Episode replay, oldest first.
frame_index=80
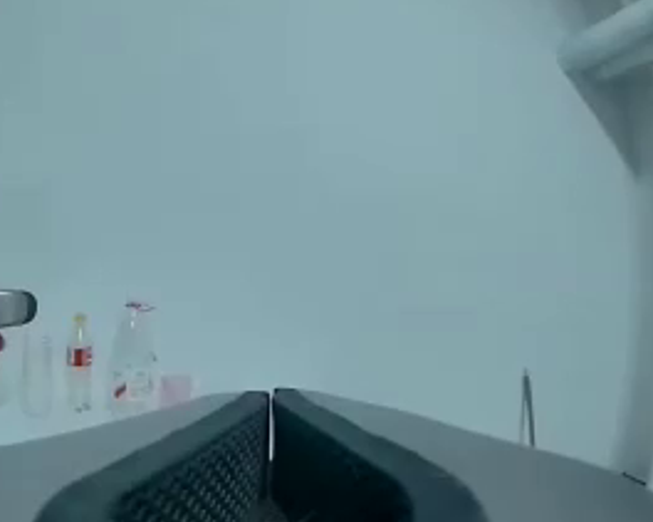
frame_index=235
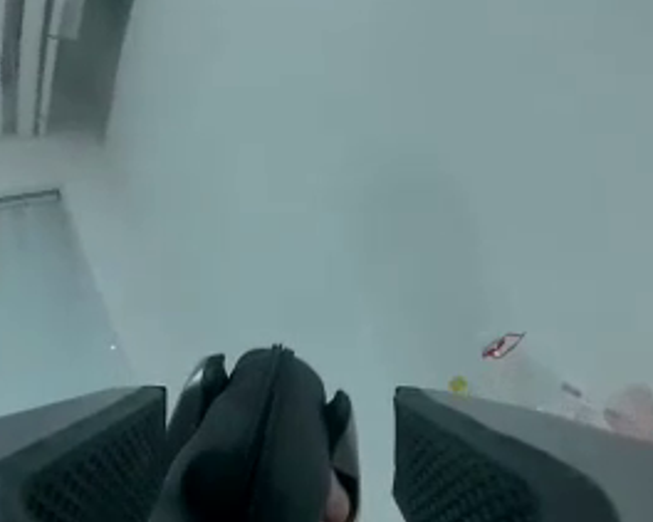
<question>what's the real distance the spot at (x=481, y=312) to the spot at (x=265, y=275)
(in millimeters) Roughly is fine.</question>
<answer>573mm</answer>
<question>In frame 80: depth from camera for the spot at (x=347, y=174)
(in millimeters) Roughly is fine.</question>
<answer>1091mm</answer>
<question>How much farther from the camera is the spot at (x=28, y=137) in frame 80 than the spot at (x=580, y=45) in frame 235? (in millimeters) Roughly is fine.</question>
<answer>339mm</answer>
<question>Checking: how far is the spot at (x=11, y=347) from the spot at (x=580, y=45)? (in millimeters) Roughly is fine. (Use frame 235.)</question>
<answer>1794mm</answer>
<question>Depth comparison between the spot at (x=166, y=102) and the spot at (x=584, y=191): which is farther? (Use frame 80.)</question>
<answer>The spot at (x=584, y=191)</answer>
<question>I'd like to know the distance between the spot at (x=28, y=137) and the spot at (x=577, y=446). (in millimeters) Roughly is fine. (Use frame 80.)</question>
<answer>2356mm</answer>
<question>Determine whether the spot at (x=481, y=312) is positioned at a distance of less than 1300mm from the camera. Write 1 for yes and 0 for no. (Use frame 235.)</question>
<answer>1</answer>
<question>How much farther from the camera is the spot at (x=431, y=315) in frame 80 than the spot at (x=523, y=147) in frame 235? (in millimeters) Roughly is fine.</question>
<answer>670mm</answer>
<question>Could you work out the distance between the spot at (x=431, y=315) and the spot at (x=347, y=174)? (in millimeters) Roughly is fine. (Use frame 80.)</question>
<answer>521mm</answer>
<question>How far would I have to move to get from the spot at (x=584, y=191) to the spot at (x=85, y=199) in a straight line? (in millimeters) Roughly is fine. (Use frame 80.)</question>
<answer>1890mm</answer>
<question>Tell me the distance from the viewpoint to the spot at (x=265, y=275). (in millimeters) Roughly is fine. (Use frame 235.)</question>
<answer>1014mm</answer>
